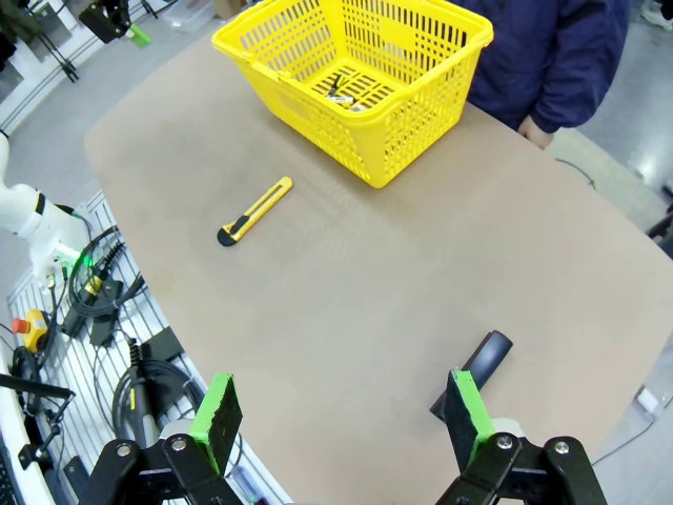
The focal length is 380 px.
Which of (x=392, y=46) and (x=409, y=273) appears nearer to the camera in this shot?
(x=409, y=273)

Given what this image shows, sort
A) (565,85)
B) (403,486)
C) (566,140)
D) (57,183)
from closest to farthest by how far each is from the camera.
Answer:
(403,486) → (565,85) → (566,140) → (57,183)

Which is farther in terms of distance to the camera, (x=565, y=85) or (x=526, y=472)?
(x=565, y=85)

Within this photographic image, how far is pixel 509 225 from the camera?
488mm

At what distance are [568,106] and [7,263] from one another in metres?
3.176

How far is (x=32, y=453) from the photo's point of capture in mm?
552

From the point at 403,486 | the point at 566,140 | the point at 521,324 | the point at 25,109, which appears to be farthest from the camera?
the point at 25,109

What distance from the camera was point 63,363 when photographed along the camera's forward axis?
0.717 metres

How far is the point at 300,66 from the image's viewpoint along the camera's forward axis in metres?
0.632

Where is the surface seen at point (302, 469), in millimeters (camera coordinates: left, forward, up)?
(43, 417, -251)

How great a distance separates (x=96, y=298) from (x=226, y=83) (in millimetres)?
555

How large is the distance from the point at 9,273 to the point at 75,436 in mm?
2206

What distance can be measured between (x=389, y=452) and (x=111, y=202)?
66.6cm

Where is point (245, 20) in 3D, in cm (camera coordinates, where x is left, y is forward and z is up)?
(14.6, 51.4, 38.5)

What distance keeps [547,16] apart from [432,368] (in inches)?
23.28

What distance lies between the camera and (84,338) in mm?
726

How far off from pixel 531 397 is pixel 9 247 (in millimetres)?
3178

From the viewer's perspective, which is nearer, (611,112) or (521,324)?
(521,324)

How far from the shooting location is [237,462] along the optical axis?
55.3 centimetres

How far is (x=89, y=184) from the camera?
2.076 meters

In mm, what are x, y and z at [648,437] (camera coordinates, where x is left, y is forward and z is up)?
(-1170, 982, -658)

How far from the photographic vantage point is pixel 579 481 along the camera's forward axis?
0.233 ft

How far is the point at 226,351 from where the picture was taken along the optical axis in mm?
497
